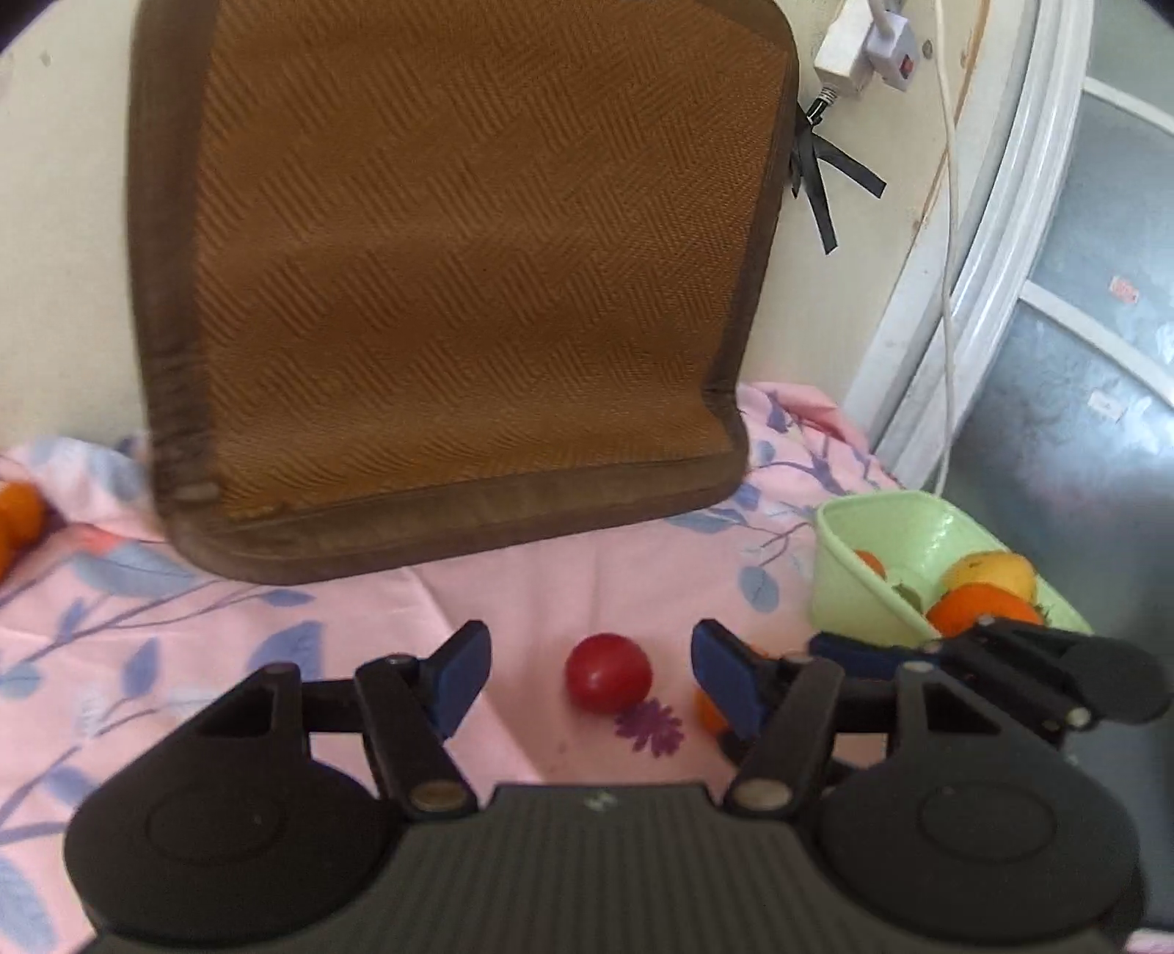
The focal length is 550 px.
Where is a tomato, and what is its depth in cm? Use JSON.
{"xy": [607, 674], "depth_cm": 17.1}
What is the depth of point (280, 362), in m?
0.22
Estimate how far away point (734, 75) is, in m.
0.24
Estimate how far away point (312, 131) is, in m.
0.17
